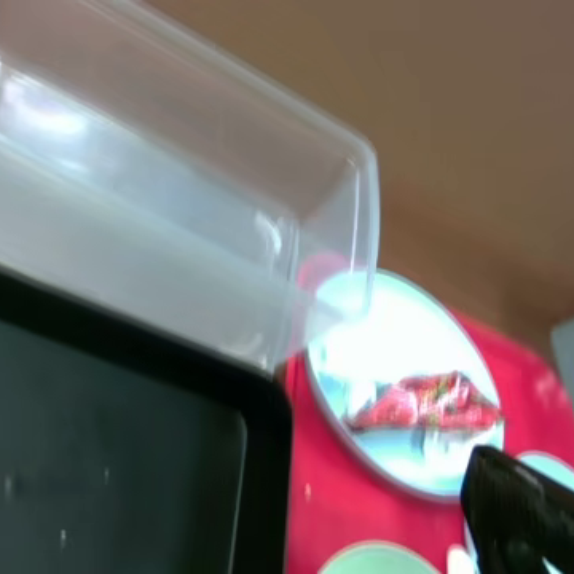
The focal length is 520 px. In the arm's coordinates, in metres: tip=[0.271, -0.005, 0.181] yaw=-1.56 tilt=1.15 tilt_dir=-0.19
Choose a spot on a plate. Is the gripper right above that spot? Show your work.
Plate: at (408, 342)
Going straight down, the gripper lands: below the picture
Gap right in the picture ≈ 0.267 m
Gap up in the picture ≈ 0.202 m
Picture right, in the arm's axes = (cos(yaw), sin(yaw)) = (cos(-1.56), sin(-1.56)) = (0.011, -1.000)
Picture up, in the arm's axes = (-sin(yaw), cos(yaw)) = (1.000, 0.011)
Move = gap right × picture right + gap up × picture up = 0.267 × (0.011, -1.000) + 0.202 × (1.000, 0.011) = (0.205, -0.265) m
New position = tip + move = (0.271, -0.005) + (0.205, -0.265) = (0.476, -0.270) m
Distance to move = √(0.205² + (-0.265)²) = 0.335 m
Lined up (within 0.02 m)? 0.335 ≥ 0.02, so no
